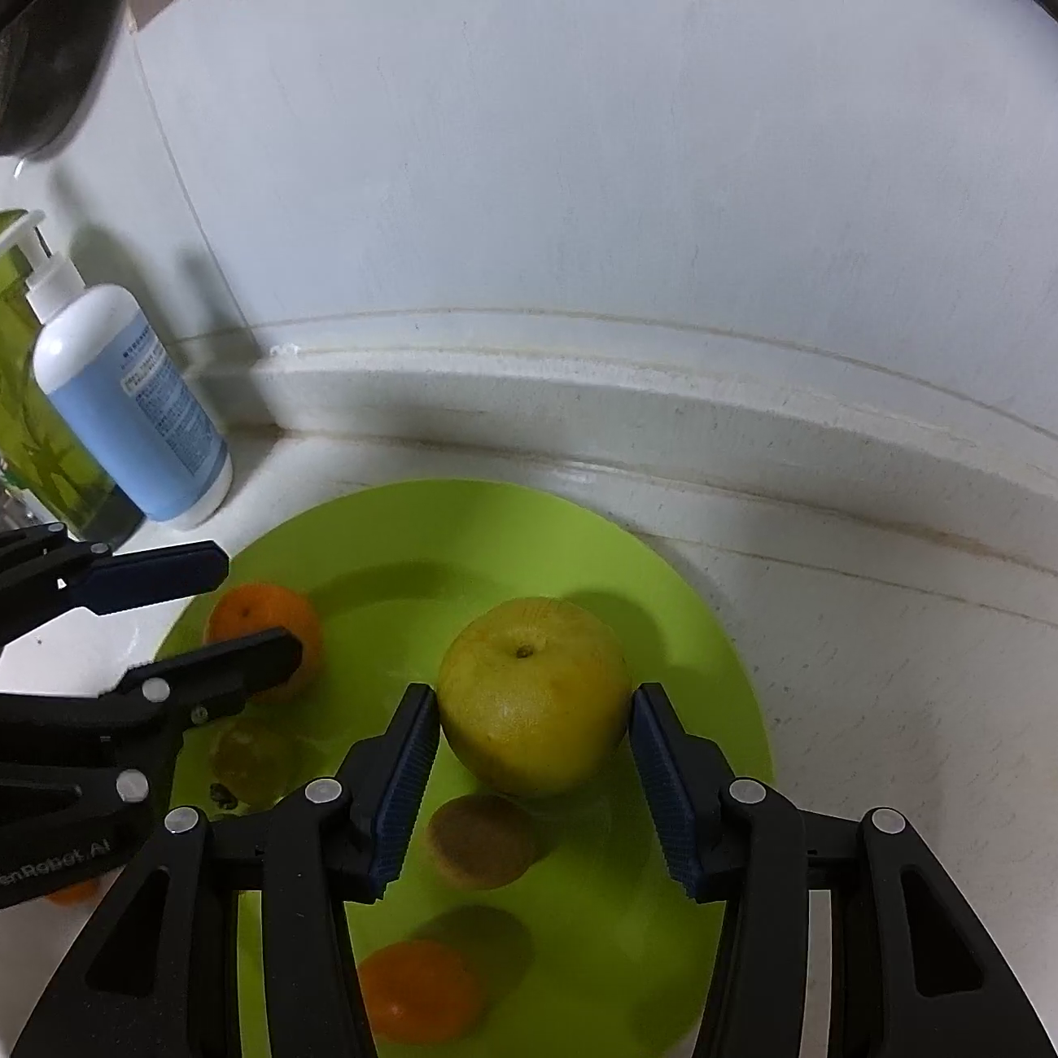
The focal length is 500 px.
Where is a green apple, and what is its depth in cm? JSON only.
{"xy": [533, 684], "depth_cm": 10.0}
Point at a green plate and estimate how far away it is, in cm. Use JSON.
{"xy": [592, 953], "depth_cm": 10.2}
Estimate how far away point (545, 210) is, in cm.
13.3
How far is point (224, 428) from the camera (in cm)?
26.5
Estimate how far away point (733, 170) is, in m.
0.10
